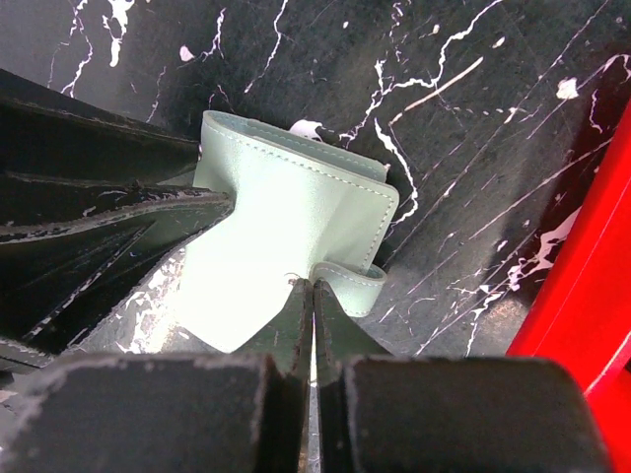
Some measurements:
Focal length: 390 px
How much larger is the depth of point (x=251, y=124) than that of point (x=19, y=270)? I need it in inches.
1.8
which of point (x=597, y=238) and point (x=315, y=69) does the camera see from farther away
point (x=315, y=69)
Less than 4 inches between the lens and point (x=333, y=185)? Reply YES or NO.
NO.
What depth would a depth sensor at the camera report for point (x=105, y=268)? I need it in inches.
4.9
Camera distance of point (x=332, y=149)? I need it in inches.
5.8
I want to know how far point (x=333, y=185) is from point (x=251, y=124). I need it in inches.
1.7
So how far is point (x=105, y=268) from point (x=19, y=270)? I need it in inches.
0.9
